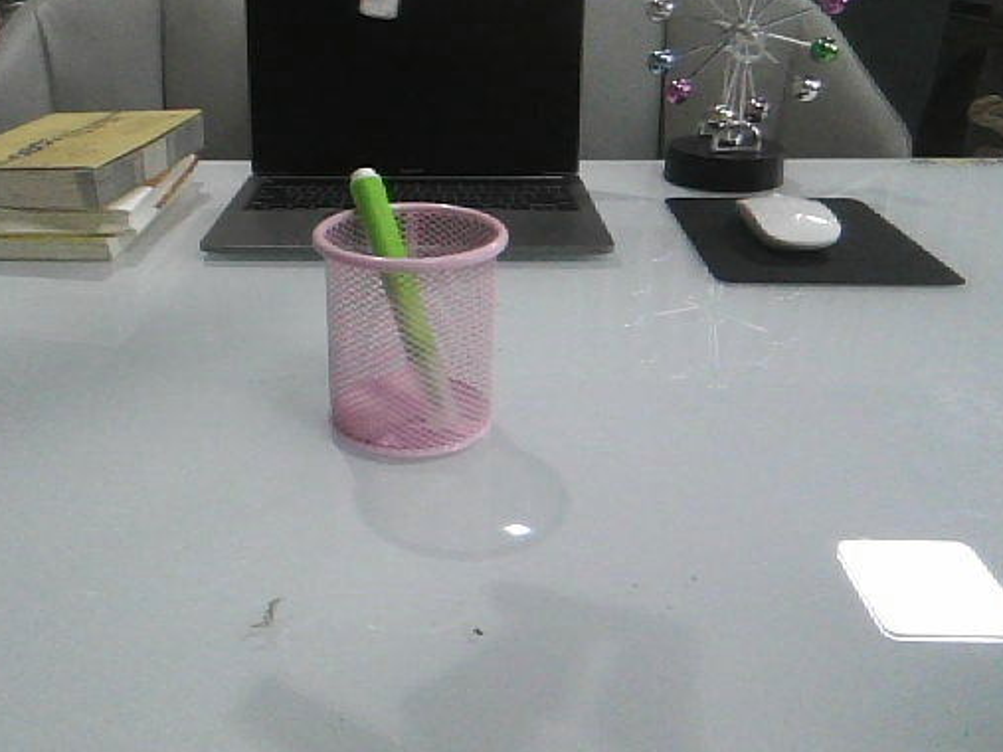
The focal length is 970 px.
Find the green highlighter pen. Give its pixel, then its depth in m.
(380, 214), 0.468 m
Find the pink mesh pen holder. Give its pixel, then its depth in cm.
(412, 287), 42.0 cm
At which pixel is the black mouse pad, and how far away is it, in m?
(727, 236), 0.756 m
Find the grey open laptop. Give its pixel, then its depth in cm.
(448, 70), 87.2 cm
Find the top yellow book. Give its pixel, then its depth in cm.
(52, 167), 70.0 cm
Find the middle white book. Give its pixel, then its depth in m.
(129, 212), 0.716 m
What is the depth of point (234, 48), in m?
1.243
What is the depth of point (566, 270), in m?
0.696
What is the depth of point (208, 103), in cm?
124.1
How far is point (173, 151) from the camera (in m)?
0.814
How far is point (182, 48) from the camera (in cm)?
125.7
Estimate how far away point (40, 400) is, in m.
0.519
